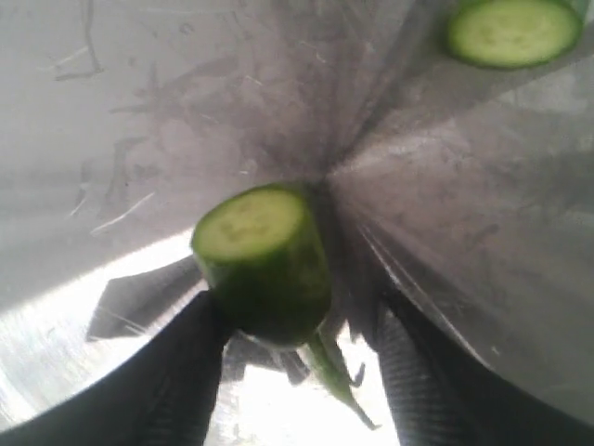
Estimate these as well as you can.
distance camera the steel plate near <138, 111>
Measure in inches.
About 4.7 in
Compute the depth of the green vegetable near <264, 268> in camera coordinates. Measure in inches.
About 3.8 in
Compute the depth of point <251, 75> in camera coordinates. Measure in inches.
About 4.7 in
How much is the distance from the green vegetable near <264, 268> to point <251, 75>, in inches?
About 2.1 in
